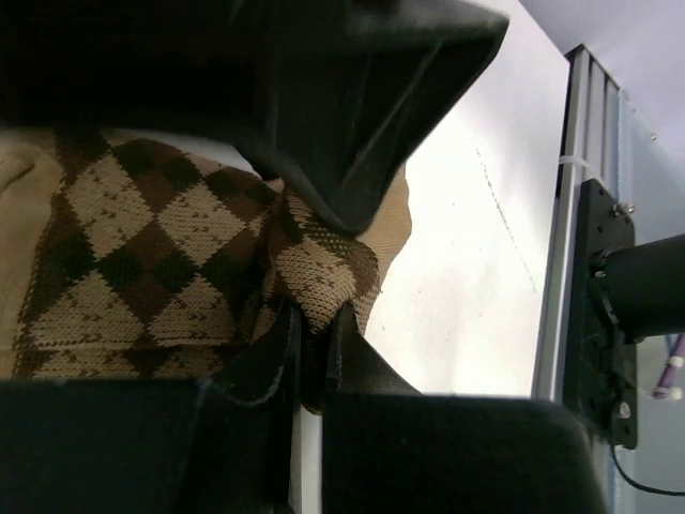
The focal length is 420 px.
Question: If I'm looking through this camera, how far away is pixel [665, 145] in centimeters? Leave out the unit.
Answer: 50.5

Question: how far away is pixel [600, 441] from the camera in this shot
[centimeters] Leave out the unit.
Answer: 26.2

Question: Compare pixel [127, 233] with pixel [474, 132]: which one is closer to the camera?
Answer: pixel [127, 233]

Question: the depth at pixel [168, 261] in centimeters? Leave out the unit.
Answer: 14.2

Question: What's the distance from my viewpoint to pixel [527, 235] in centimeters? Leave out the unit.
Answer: 28.5

